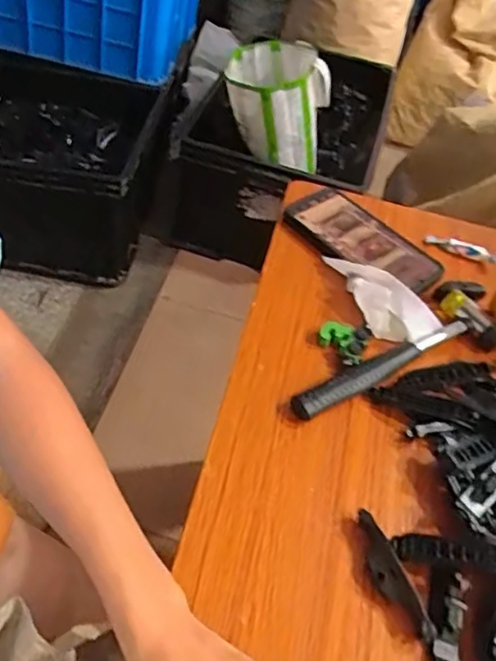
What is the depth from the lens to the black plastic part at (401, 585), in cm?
39.4
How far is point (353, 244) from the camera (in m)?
0.615
